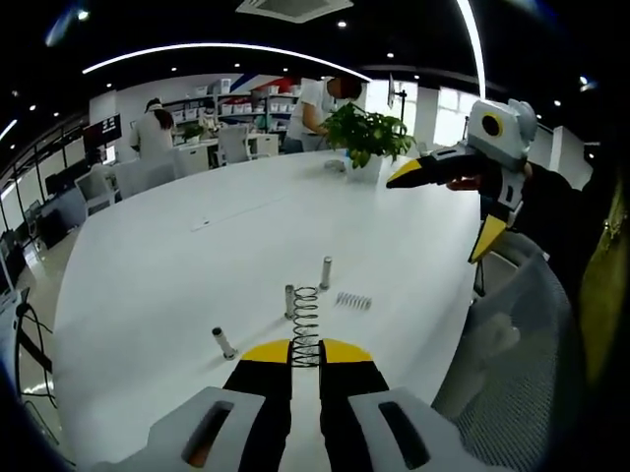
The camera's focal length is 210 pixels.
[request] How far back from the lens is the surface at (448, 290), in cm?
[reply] 32.2 cm
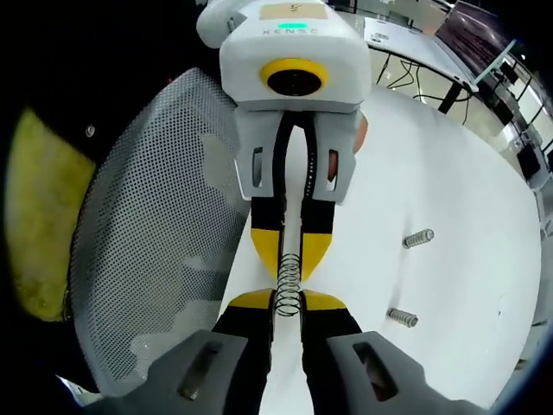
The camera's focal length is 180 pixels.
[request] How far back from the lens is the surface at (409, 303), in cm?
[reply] 18.5 cm
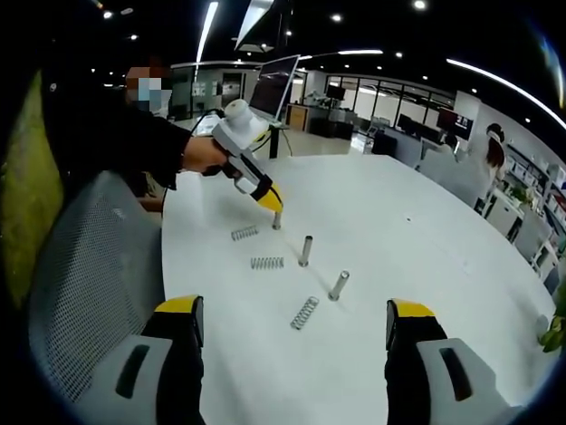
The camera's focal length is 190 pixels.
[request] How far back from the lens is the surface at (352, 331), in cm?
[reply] 21.3 cm
